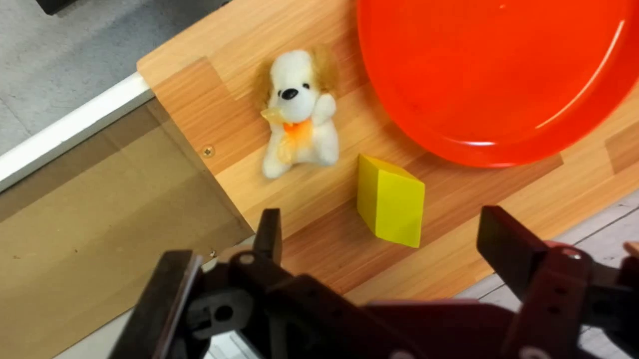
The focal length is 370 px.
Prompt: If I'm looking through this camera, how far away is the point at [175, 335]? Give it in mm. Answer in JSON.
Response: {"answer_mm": 82}

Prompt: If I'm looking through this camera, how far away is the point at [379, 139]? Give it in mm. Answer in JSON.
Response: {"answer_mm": 226}

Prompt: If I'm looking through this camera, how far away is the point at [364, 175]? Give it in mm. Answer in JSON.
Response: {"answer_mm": 208}

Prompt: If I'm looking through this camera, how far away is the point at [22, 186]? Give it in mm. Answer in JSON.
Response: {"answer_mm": 291}

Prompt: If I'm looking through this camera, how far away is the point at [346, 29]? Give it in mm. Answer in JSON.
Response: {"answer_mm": 208}

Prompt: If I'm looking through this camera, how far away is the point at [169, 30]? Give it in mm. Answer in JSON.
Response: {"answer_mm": 721}

